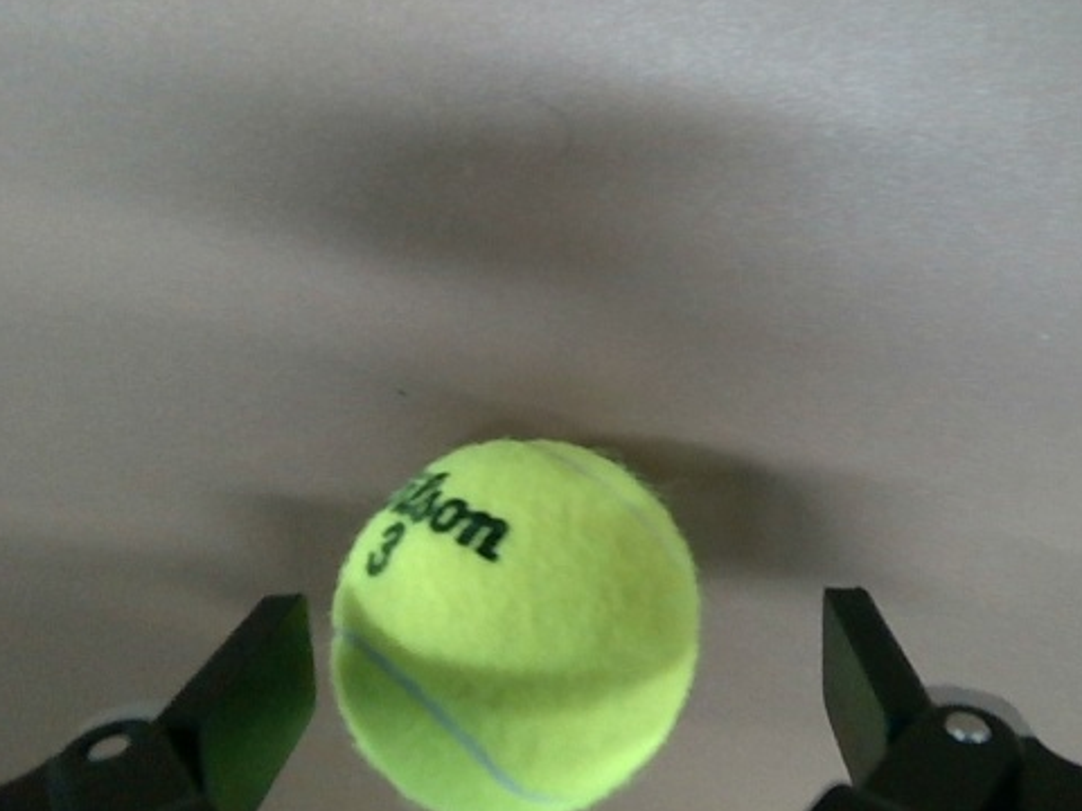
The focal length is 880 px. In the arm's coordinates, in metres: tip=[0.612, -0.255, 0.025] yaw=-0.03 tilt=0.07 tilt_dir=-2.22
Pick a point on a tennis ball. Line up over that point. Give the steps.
Tennis ball: at (515, 609)
Spot straight below the gripper: (570, 631)
Gap right in the picture: about -0.006 m
Gap up in the picture: about 0.016 m
Picture right, in the arm's axes = (cos(yaw), sin(yaw)) = (cos(-0.03), sin(-0.03)) = (1.000, -0.030)
Picture up, in the arm's axes = (-sin(yaw), cos(yaw)) = (0.030, 1.000)
Move = gap right * picture right + gap up * picture up = -0.006 * (1.000, -0.030) + 0.016 * (0.030, 1.000) = (-0.006, 0.016) m
New position = tip + move = (0.612, -0.255) + (-0.006, 0.016) = (0.606, -0.239) m
Length of the move = sqrt((-0.006)^2 + 0.016^2) = 0.017 m
Lined up before the move (within 0.02 m)? 0.017 < 0.02, so yes
